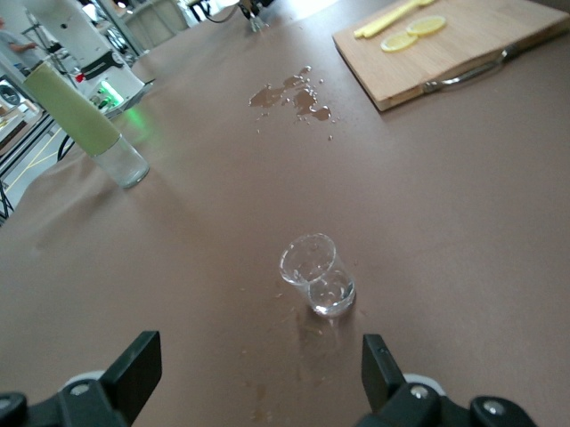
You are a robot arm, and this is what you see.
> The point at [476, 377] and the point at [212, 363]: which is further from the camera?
Looks like the point at [212, 363].
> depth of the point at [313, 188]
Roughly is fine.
Roughly 42cm.
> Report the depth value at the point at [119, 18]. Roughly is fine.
161cm.
